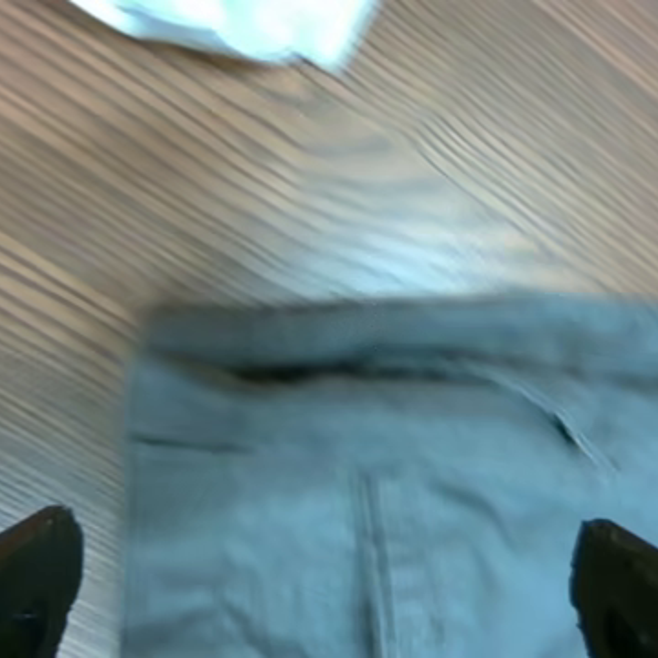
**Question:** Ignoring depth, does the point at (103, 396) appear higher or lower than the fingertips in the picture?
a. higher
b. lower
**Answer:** a.

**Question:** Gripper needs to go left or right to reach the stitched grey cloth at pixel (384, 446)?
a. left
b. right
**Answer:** b.

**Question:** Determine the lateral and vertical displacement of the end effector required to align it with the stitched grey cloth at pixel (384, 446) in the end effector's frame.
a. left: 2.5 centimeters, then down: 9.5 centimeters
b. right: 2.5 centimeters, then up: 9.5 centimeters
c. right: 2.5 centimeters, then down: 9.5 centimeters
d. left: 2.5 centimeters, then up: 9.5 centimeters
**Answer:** c.

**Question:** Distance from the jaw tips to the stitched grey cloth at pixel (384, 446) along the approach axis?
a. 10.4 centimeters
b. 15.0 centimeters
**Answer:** b.

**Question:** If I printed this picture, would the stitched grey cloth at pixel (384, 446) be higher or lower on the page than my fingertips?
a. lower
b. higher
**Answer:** b.

